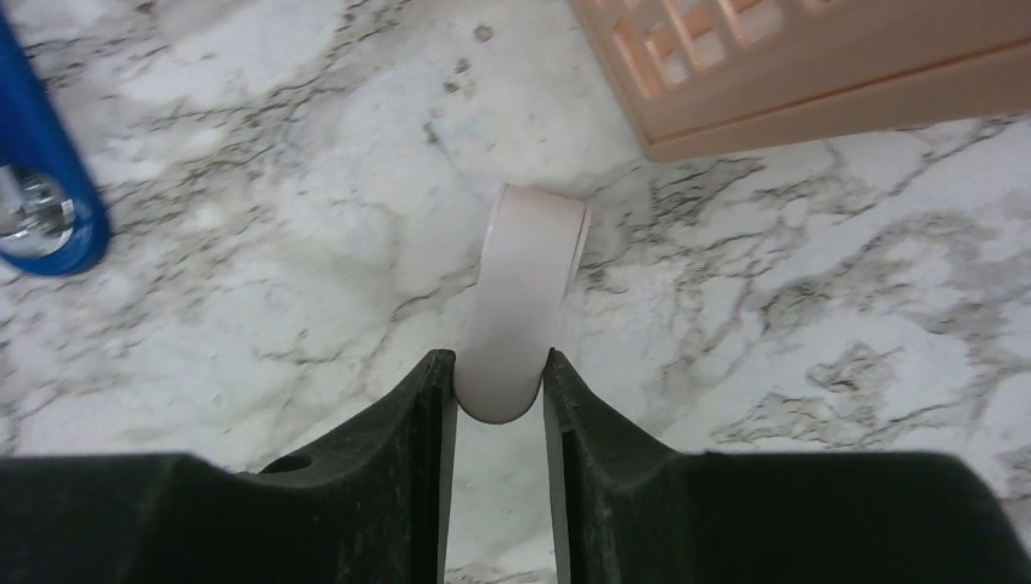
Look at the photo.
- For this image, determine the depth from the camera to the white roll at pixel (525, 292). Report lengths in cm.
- 12.7 cm.
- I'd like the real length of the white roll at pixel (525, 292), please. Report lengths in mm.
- 58 mm.
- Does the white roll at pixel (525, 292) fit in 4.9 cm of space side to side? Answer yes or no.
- Yes.
